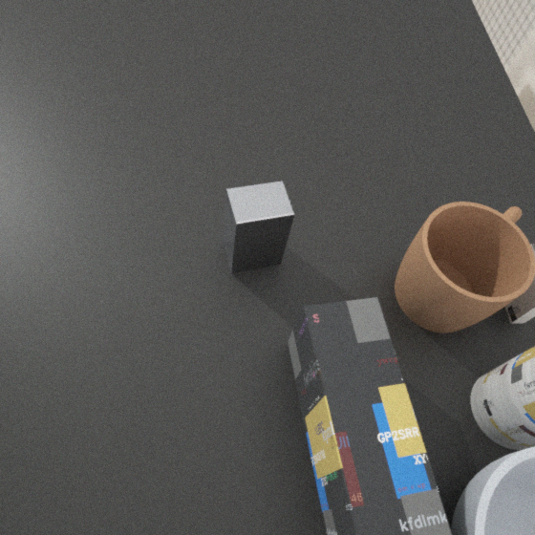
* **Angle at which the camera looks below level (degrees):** 60°
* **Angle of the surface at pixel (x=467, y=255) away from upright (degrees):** 7°
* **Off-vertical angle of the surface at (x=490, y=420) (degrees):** 1°
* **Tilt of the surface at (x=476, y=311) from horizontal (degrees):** 88°
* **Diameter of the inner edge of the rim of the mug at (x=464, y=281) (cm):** 6.7 cm
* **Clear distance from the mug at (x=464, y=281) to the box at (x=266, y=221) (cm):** 8.1 cm
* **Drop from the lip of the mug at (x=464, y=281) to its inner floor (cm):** 6.3 cm
